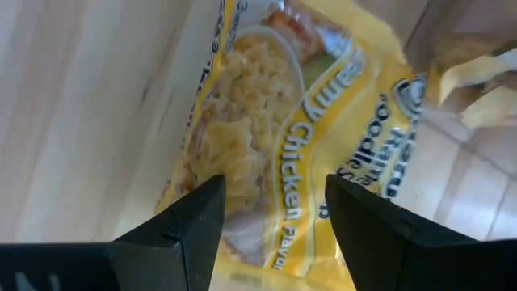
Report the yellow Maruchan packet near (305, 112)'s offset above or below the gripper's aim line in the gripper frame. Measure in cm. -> up: 3.1
